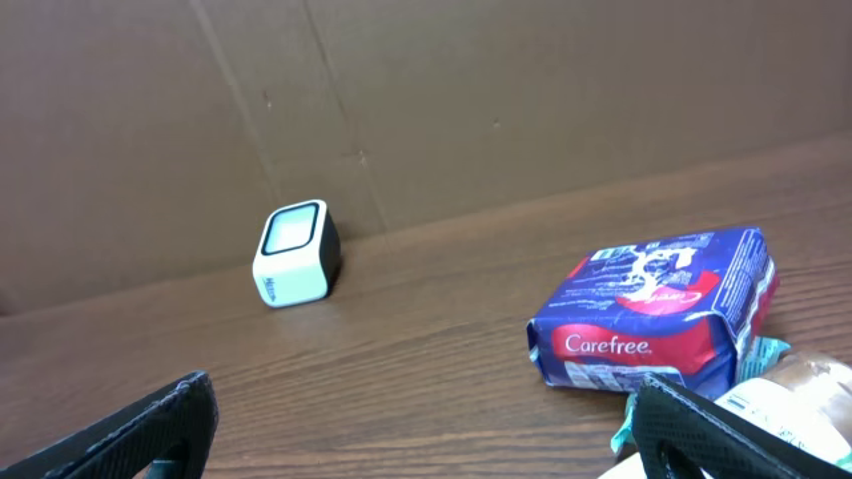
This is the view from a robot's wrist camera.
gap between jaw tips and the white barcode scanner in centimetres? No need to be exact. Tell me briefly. Distance is 45 centimeters.
